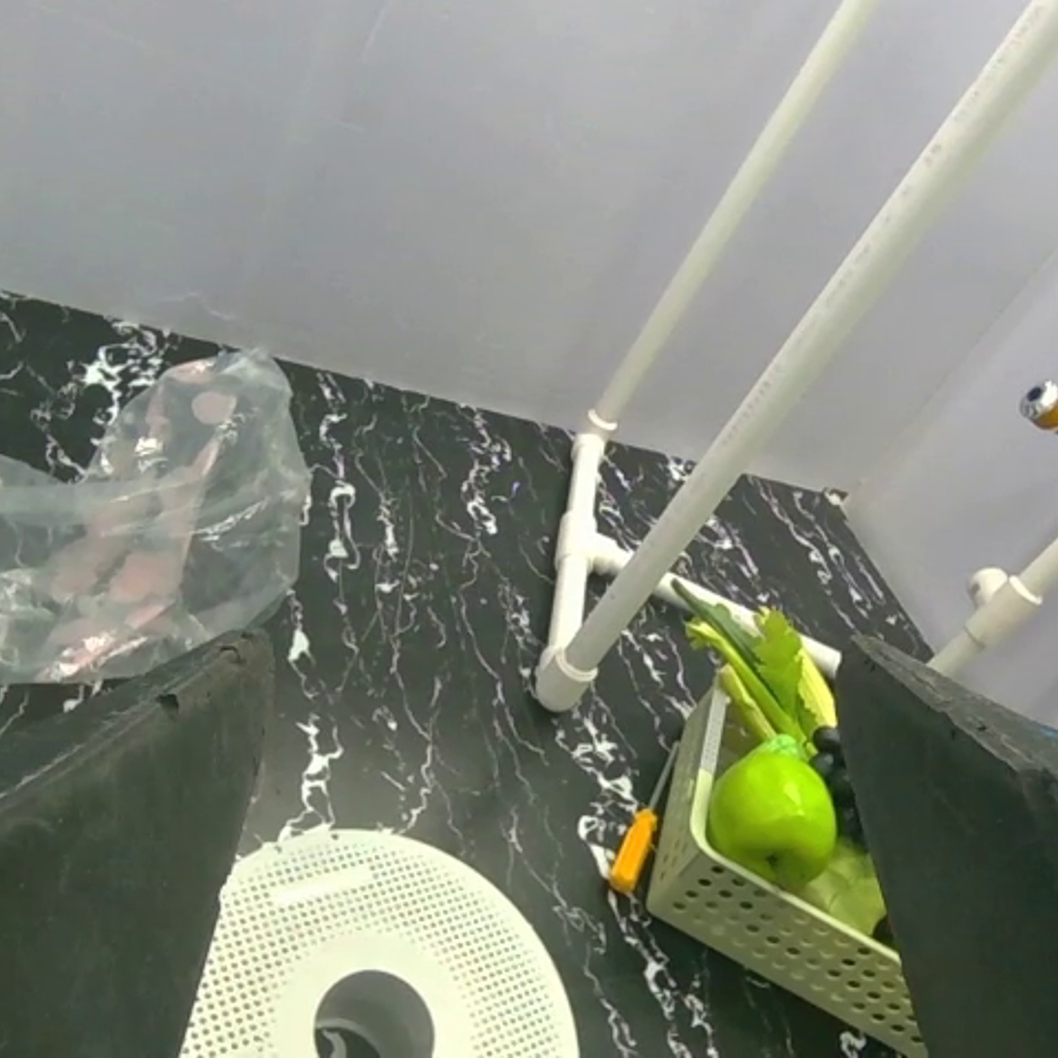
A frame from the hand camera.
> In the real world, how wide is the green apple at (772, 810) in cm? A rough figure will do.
7cm
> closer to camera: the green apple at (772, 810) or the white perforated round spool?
The white perforated round spool
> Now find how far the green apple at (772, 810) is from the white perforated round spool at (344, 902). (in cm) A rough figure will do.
25cm
